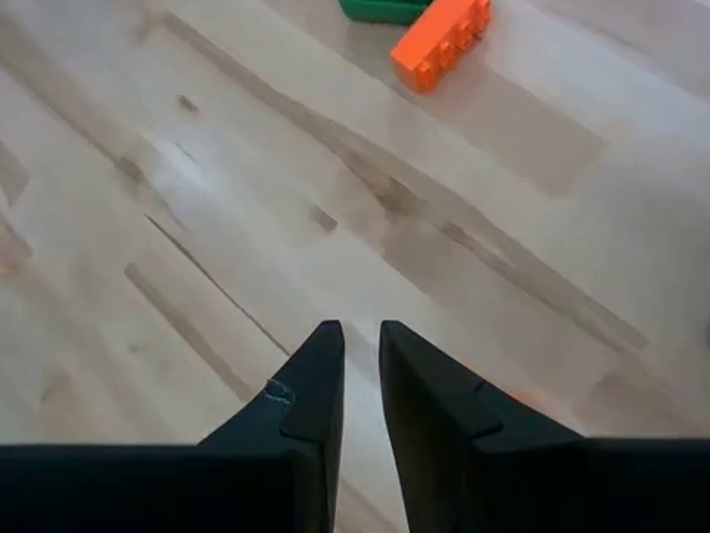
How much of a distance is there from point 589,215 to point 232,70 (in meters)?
0.26

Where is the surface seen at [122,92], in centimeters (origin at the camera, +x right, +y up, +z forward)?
(-18.5, 13.8, 36.8)

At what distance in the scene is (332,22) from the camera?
1.077 feet

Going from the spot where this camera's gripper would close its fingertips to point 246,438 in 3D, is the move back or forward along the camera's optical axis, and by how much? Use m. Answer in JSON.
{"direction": "back", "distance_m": 0.052}

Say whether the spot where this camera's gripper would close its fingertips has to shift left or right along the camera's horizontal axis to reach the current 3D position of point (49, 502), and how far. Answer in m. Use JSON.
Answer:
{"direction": "left", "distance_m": 0.026}

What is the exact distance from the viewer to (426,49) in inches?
10.88

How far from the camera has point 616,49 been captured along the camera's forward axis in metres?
0.28

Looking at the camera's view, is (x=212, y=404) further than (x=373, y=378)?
Yes

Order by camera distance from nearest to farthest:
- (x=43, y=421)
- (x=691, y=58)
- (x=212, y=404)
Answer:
(x=691, y=58), (x=212, y=404), (x=43, y=421)

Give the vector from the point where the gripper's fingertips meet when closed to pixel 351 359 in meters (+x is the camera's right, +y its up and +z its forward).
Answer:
(-0.006, -0.040, 0.190)

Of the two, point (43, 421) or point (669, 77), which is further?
point (43, 421)

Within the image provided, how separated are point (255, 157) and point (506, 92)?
16.8cm

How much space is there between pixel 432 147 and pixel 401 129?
2.3cm

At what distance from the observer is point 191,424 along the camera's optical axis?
0.32 m

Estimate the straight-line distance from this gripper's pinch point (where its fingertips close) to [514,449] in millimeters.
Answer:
54

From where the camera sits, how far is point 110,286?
351 mm

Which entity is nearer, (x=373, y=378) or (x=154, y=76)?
(x=373, y=378)

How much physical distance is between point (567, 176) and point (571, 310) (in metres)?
0.07

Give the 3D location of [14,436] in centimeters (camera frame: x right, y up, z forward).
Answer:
(-26.8, -13.3, 36.0)

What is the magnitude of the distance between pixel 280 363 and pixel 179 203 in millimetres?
138

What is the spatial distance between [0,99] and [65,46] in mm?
80

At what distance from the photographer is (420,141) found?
30.4cm

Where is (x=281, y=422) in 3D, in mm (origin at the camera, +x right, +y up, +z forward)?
(-10, -20, 62)

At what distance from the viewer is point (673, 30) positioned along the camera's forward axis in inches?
10.81

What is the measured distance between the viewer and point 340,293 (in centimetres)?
30.6

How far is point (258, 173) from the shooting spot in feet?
1.08

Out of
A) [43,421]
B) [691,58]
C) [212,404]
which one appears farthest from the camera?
[43,421]
